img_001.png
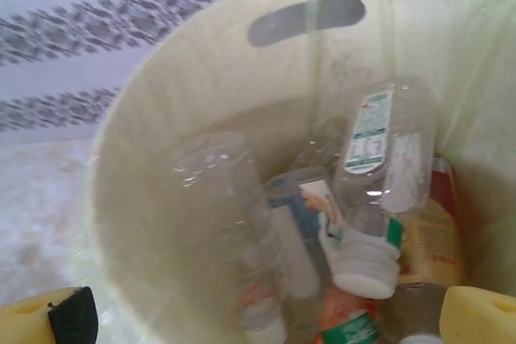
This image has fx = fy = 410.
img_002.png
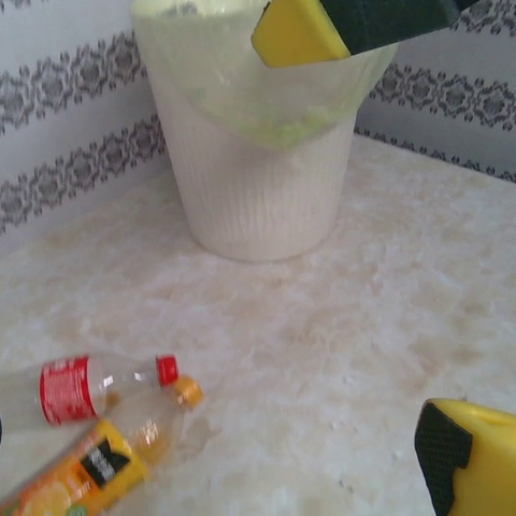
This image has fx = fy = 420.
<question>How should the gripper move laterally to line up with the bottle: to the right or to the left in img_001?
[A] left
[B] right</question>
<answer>B</answer>
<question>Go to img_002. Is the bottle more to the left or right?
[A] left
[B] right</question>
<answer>A</answer>
